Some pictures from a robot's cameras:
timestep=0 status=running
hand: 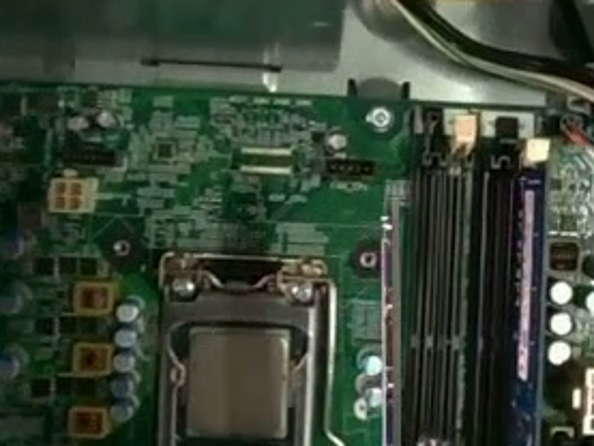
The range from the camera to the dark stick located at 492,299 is 25.6 cm.
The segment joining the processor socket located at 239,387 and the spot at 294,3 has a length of 12.7 cm.
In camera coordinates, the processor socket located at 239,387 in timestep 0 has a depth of 25.7 cm.
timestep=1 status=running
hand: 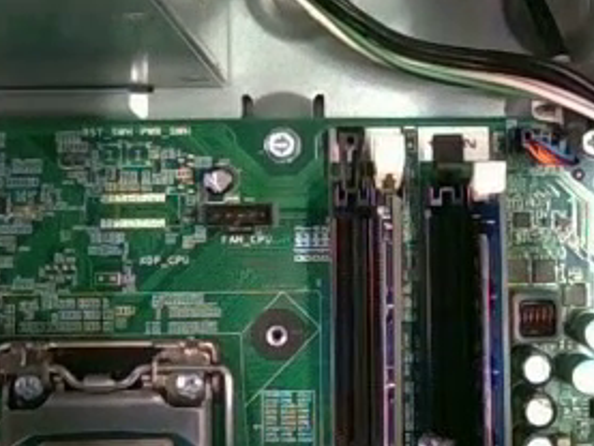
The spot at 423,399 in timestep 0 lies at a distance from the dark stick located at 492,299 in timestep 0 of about 3.7 cm.
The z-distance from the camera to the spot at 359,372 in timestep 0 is 26.3 cm.
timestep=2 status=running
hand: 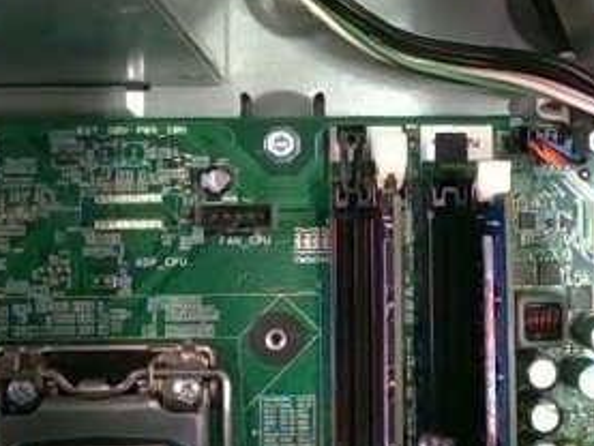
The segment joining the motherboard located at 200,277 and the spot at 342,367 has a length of 3.7 cm.
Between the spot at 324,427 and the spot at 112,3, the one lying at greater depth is the spot at 324,427.
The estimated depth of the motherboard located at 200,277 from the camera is 19.3 cm.
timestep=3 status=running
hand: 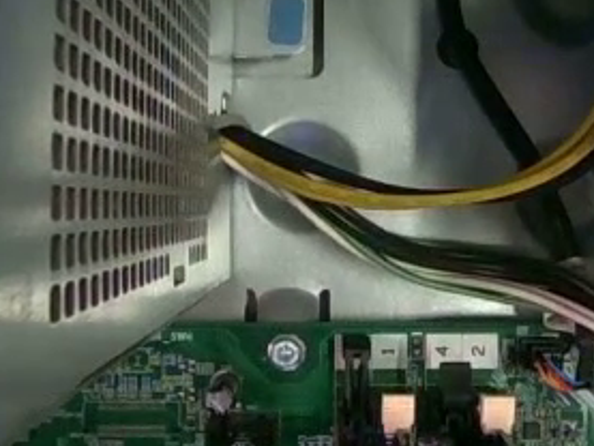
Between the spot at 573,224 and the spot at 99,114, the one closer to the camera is the spot at 99,114.
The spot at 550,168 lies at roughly 14.7 cm from the camera.
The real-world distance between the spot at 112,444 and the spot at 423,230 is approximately 8.5 cm.
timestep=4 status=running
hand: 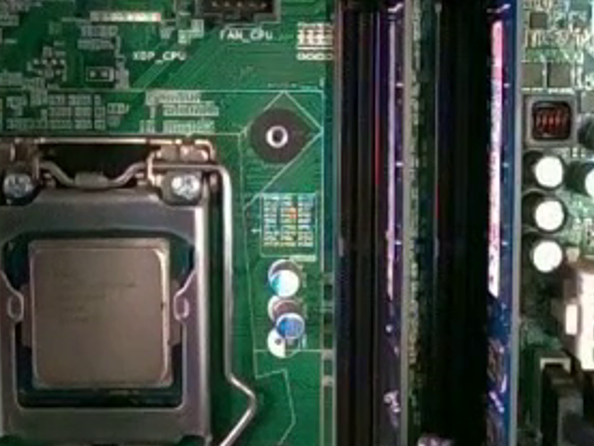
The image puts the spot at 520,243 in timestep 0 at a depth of 24.6 cm.
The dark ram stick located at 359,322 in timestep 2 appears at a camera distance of 18.7 cm.
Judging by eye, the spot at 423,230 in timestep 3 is 20.1 cm from the camera.
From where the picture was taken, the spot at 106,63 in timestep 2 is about 17.0 cm away.
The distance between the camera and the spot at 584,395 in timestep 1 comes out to 18.9 cm.
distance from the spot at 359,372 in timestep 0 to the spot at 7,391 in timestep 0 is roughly 10.7 cm
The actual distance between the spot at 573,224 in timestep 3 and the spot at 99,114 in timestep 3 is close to 14.4 cm.
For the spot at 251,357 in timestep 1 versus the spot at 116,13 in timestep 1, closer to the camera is the spot at 116,13 in timestep 1.
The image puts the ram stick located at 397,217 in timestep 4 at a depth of 17.9 cm.
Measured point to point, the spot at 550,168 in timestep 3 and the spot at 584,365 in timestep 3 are 6.1 cm apart.
